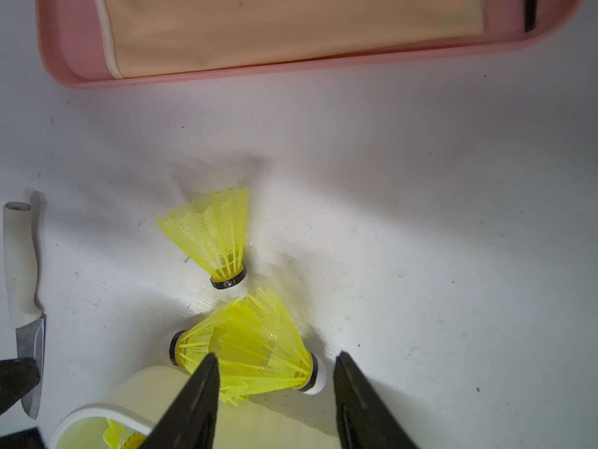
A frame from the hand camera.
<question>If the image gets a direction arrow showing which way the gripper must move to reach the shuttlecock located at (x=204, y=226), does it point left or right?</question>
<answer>Left</answer>
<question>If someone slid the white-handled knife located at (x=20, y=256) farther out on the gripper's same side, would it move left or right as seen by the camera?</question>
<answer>Left</answer>
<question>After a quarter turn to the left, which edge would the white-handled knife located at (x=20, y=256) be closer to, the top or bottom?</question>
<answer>Bottom</answer>
